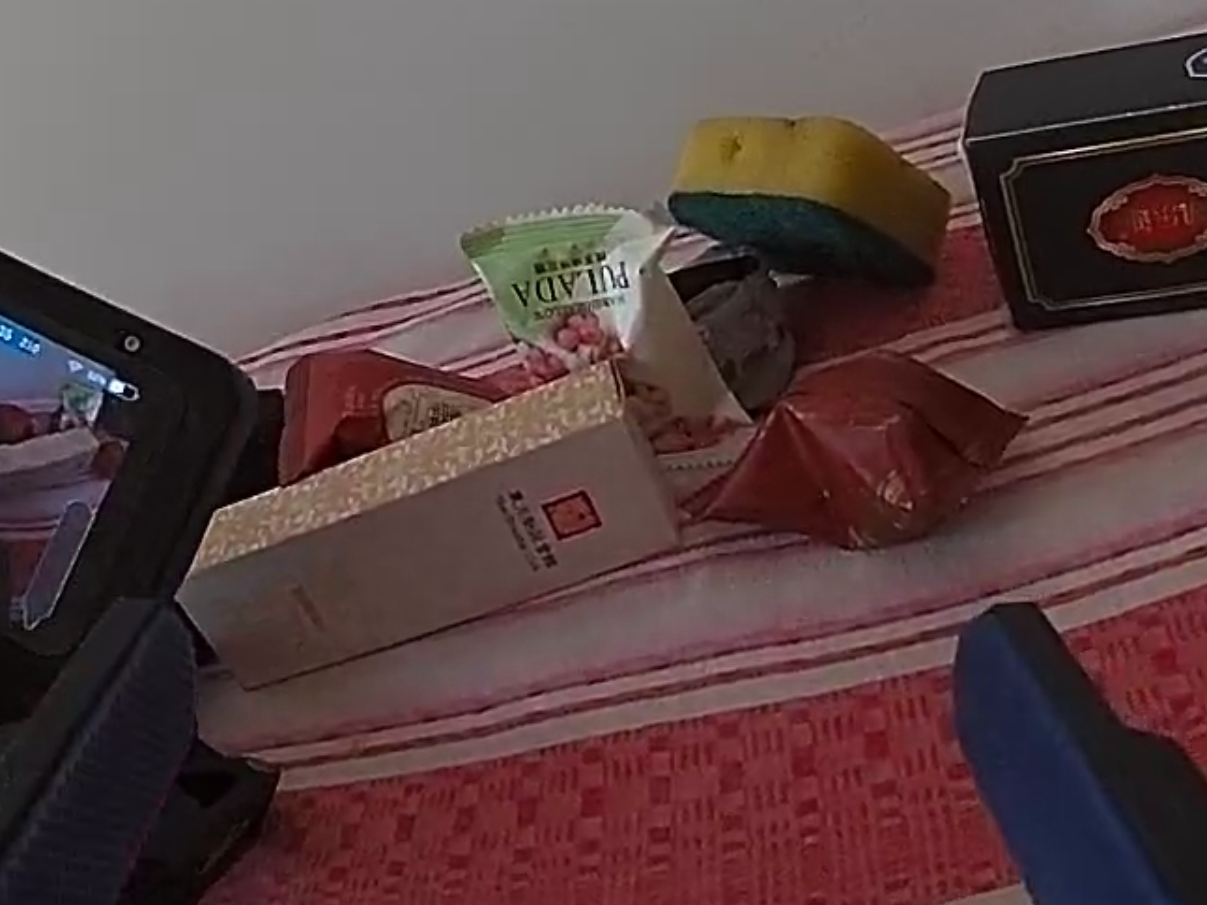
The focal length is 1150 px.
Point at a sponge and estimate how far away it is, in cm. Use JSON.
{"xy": [821, 193], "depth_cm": 29.2}
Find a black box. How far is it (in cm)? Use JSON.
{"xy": [1133, 176], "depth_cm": 24.6}
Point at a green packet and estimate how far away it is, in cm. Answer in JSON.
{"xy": [572, 277], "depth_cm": 27.1}
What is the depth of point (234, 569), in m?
0.262
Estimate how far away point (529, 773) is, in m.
0.220
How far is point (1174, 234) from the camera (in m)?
0.249
